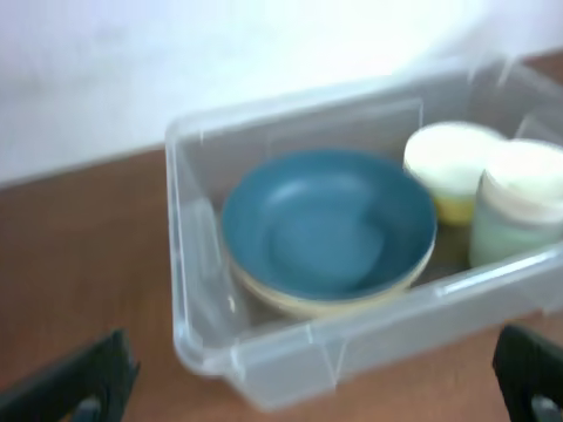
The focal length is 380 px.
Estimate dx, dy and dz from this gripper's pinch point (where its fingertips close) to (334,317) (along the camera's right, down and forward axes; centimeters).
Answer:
(2.2, 2.6, 11.9)

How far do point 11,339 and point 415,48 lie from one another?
67.5 centimetres

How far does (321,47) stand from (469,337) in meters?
0.460

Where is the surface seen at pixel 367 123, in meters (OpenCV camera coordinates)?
(0.102, -0.103, 0.441)

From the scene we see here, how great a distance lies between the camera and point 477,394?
0.292 metres

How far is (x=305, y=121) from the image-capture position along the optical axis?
1.383ft

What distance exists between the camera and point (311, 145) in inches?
17.47

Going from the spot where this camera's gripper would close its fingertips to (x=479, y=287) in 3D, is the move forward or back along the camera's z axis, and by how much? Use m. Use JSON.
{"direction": "forward", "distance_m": 0.126}

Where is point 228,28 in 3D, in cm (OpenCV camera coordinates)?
(-7.3, -25.3, 53.5)

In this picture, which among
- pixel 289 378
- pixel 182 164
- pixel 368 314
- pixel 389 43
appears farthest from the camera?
pixel 389 43

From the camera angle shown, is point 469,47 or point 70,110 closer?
point 70,110

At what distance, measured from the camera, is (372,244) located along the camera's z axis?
0.386 meters

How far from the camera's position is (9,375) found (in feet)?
1.212

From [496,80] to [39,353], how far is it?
565 mm

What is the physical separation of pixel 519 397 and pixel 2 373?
0.436m

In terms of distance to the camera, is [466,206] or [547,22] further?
[547,22]

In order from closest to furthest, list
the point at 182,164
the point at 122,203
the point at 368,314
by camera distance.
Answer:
the point at 368,314 < the point at 182,164 < the point at 122,203

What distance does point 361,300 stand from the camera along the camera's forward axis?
0.940 ft

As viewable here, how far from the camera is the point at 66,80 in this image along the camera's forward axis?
0.530 meters

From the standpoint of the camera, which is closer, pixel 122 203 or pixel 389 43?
pixel 122 203

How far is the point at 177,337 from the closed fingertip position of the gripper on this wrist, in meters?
0.146

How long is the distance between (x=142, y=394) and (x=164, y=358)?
3.4cm

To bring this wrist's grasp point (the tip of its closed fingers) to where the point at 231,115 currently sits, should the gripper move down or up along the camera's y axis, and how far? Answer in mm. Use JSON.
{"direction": "up", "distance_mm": 133}

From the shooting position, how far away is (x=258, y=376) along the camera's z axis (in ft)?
0.817

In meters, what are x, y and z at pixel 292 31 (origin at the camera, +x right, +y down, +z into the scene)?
(0.017, -0.264, 0.558)

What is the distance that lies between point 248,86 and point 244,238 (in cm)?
31.1

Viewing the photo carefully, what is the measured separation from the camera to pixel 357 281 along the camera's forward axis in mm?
347
